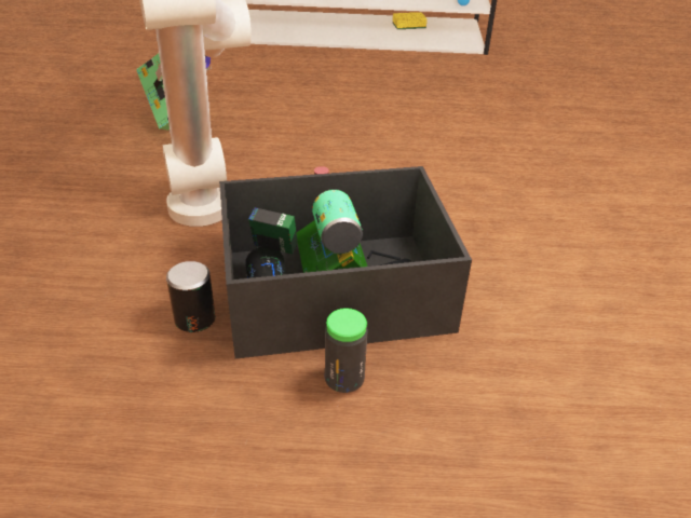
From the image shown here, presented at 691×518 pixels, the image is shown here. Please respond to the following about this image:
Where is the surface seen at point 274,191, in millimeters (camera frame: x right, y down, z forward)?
(-137, -131, 1284)

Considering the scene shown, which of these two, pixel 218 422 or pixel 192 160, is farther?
pixel 192 160

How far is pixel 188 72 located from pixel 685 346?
101.6cm

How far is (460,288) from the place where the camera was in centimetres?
112.8

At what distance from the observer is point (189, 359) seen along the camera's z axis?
3.714 feet

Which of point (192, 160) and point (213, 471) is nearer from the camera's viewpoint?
point (213, 471)

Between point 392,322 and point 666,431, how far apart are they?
0.47 metres

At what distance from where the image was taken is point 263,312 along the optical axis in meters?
1.08

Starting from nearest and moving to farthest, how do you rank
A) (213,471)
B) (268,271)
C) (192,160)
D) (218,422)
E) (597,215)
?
1. (213,471)
2. (218,422)
3. (268,271)
4. (192,160)
5. (597,215)

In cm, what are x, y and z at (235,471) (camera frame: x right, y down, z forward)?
(-16.0, 30.9, 96.7)

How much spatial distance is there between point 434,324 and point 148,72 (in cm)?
103.8

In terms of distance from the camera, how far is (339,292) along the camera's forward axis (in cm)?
108.4

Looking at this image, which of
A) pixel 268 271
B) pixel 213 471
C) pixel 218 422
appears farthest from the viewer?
pixel 268 271

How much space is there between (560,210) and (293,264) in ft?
2.08

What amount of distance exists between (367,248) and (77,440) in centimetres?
65.9

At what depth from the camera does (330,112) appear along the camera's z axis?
6.111 feet

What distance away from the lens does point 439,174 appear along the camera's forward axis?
1.62 meters

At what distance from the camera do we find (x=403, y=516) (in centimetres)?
91.8

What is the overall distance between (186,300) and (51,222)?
492 millimetres

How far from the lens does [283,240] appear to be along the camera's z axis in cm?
121.4

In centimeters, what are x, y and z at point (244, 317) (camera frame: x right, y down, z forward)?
(-16.4, 9.6, 108.0)

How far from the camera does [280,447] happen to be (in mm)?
1000
